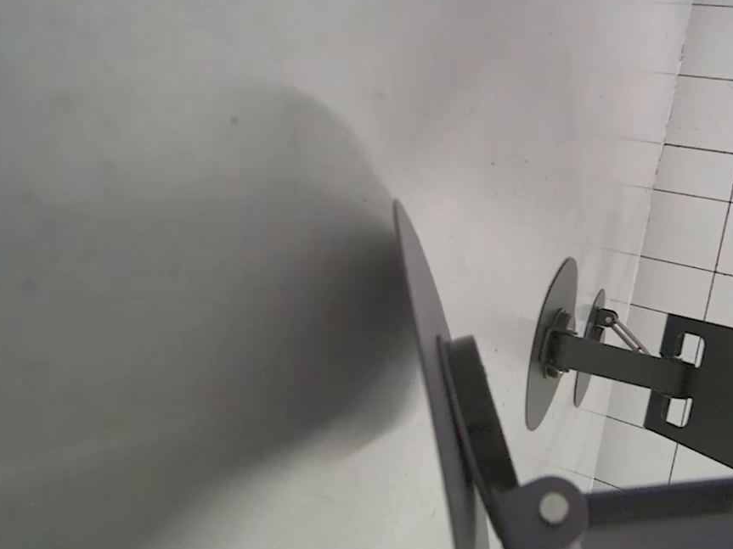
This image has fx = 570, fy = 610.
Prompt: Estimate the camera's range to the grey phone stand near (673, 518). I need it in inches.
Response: The grey phone stand near (673, 518) sits 3.3 in from the camera.

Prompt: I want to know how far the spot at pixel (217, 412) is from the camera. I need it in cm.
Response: The camera is separated from the spot at pixel (217, 412) by 9.3 cm.

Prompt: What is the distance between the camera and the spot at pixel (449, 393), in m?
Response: The depth of the spot at pixel (449, 393) is 0.100 m.

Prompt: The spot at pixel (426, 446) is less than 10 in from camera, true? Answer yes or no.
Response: Yes.

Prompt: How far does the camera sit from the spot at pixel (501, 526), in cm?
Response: The distance from the camera to the spot at pixel (501, 526) is 8.7 cm.

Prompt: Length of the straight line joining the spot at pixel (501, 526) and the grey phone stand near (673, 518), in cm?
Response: The distance separating the spot at pixel (501, 526) and the grey phone stand near (673, 518) is roughly 2.7 cm.

